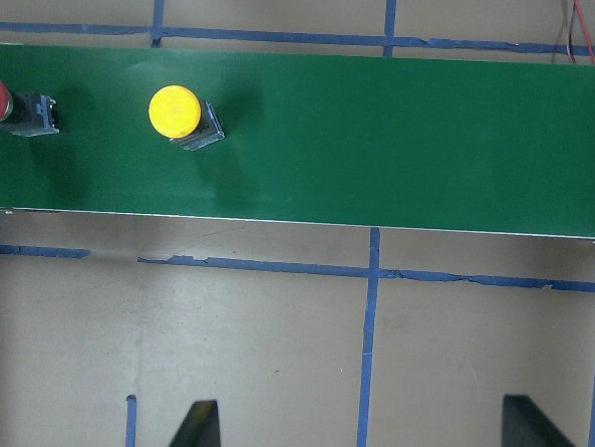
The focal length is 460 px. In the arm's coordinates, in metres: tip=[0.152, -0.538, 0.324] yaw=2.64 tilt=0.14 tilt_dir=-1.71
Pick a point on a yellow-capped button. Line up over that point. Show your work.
Yellow-capped button: at (174, 108)
Spot straight below the gripper: (352, 308)
Error right in the picture ≈ -0.133 m
Error up in the picture ≈ 0.167 m
Picture right, in the arm's axes = (cos(yaw), sin(yaw)) = (cos(2.64), sin(2.64)) = (-0.877, 0.481)
Picture up, in the arm's axes = (-sin(yaw), cos(yaw)) = (-0.481, -0.877)
Move = error right × picture right + error up × picture up = -0.133 × (-0.877, 0.481) + 0.167 × (-0.481, -0.877) = (0.036, -0.210) m
Goal = tip + move = (0.152, -0.538) + (0.036, -0.210) = (0.188, -0.748) m
Distance to move = √(0.036² + (-0.210)²) = 0.213 m
Already lined up (within 0.02 m)? 0.213 ≥ 0.02, so no
